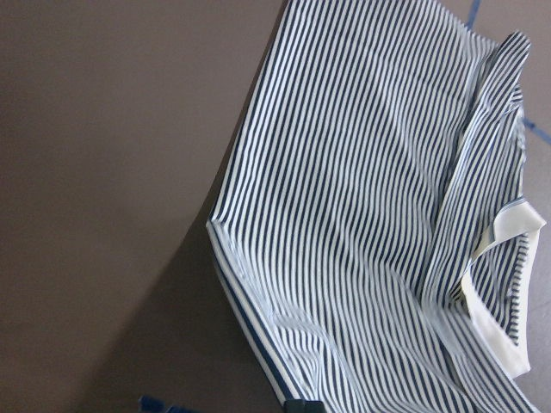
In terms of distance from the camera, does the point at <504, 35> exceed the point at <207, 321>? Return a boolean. True
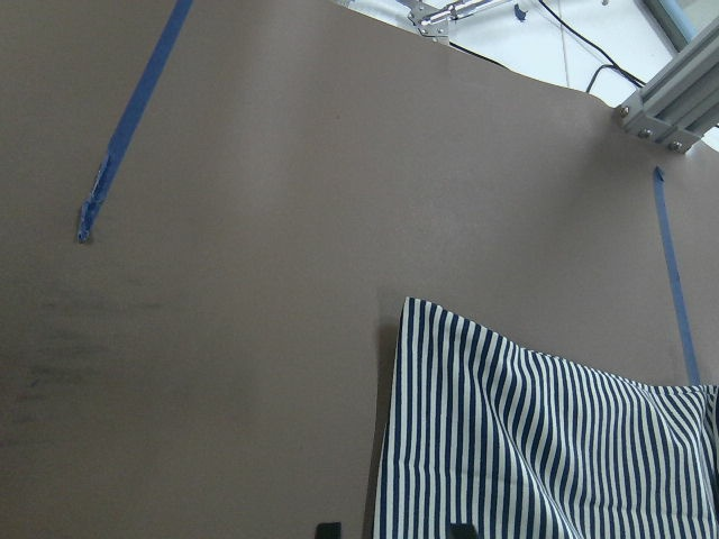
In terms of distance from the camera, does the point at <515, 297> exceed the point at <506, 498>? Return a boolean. True
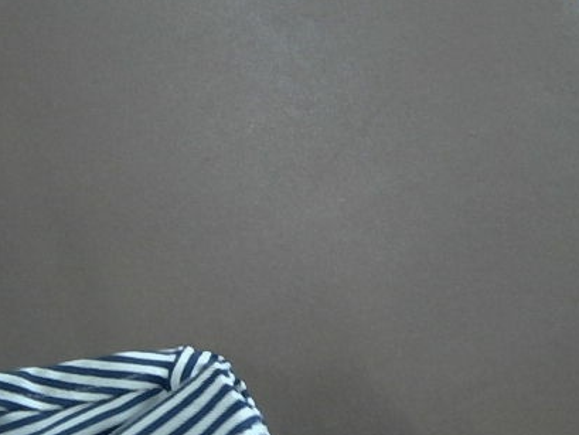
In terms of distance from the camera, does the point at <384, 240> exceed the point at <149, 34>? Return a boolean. False
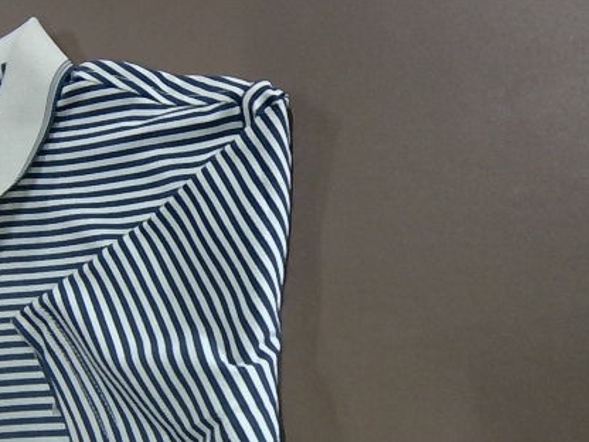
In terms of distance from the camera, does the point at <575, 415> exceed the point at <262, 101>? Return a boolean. False
